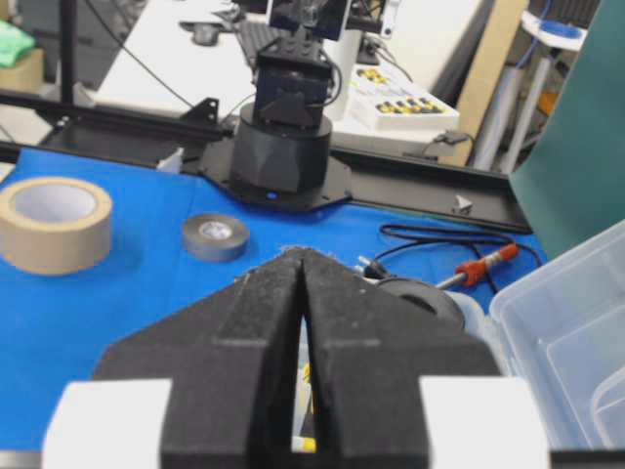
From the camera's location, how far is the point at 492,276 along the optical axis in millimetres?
695

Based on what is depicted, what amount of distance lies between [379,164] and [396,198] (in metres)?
0.098

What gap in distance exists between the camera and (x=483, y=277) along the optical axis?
690mm

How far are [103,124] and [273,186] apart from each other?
349mm

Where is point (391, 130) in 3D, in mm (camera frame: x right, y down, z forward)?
(136, -187, 1047)

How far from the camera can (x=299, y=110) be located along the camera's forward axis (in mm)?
708

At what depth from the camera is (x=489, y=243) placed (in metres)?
0.748

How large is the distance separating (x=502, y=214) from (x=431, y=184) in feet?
0.366

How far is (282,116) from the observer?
713 mm

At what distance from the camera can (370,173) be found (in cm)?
90.9

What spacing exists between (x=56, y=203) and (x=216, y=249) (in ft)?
0.563

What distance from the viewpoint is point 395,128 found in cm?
104.8

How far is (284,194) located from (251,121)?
0.096 m

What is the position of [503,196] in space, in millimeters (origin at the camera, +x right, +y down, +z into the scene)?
(267, -64, 869)

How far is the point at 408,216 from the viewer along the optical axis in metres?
0.794

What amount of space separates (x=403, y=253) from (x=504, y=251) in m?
0.112

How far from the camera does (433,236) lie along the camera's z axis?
759 mm

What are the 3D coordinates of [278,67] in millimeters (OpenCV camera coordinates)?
(-32, -189, 684)
